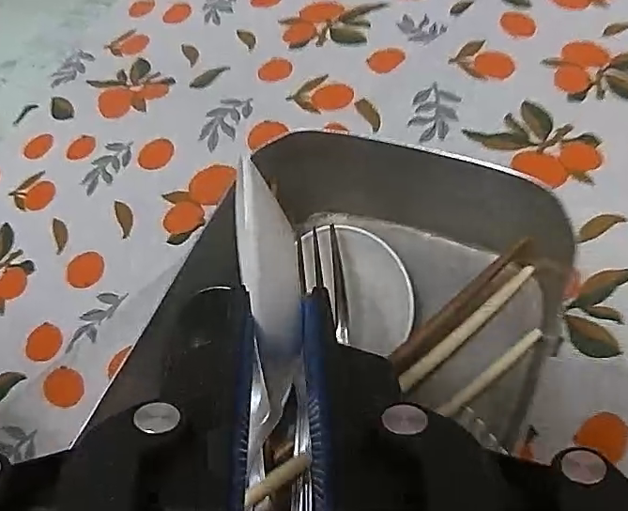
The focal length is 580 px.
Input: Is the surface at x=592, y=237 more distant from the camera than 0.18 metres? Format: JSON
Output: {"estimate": true}
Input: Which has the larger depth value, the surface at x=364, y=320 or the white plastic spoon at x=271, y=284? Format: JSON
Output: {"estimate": "surface at x=364, y=320"}
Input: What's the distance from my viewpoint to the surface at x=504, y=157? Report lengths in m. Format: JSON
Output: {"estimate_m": 0.257}
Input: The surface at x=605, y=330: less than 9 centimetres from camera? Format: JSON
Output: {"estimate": false}
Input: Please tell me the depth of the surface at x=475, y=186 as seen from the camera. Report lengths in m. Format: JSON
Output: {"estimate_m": 0.199}
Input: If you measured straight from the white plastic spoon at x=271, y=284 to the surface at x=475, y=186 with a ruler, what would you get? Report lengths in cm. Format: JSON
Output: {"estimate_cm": 10.4}
